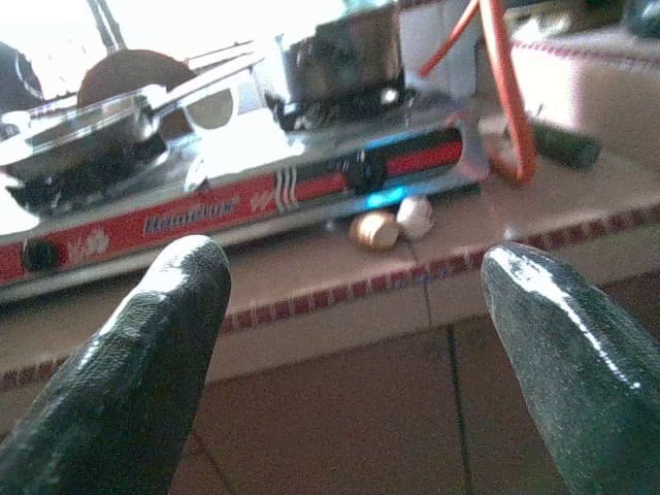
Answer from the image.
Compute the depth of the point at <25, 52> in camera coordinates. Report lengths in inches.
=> roughly 35.3 inches
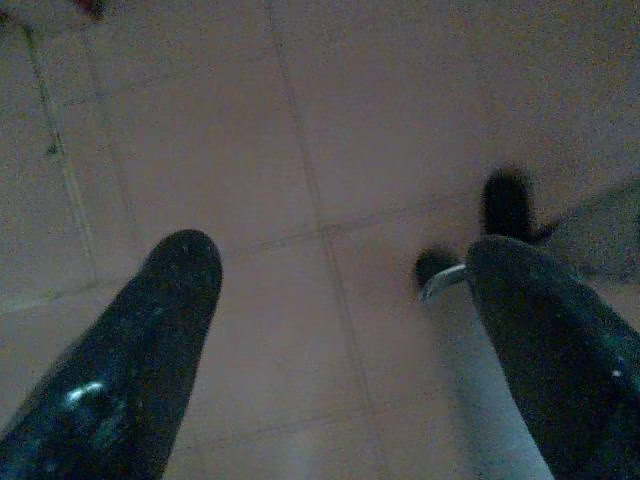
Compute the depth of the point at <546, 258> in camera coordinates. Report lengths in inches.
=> roughly 3.2 inches
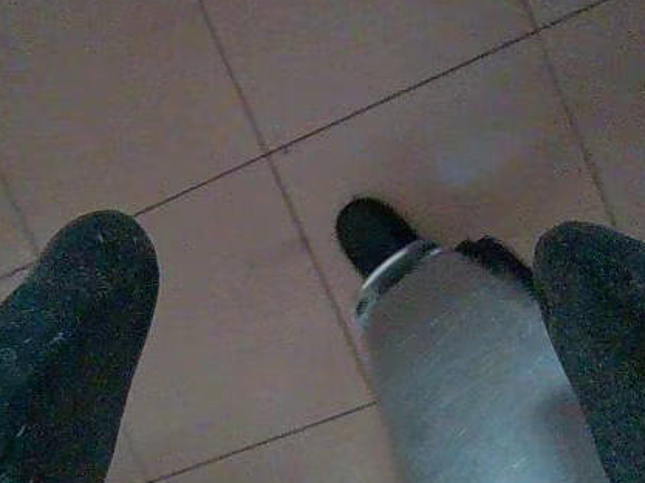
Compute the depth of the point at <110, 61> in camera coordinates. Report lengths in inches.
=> roughly 25.6 inches
